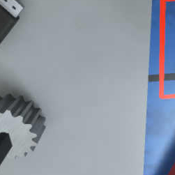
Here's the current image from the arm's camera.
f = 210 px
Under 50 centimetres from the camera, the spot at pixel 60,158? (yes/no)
yes

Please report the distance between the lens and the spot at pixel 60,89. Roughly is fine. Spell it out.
seventeen centimetres

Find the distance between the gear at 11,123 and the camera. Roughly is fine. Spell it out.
sixteen centimetres

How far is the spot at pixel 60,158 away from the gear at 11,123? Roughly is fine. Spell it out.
seven centimetres

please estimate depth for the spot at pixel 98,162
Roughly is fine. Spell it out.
twenty centimetres

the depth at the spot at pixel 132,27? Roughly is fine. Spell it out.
fourteen centimetres

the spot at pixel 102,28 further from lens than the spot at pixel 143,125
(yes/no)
no

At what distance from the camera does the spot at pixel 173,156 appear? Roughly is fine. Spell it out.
nineteen centimetres

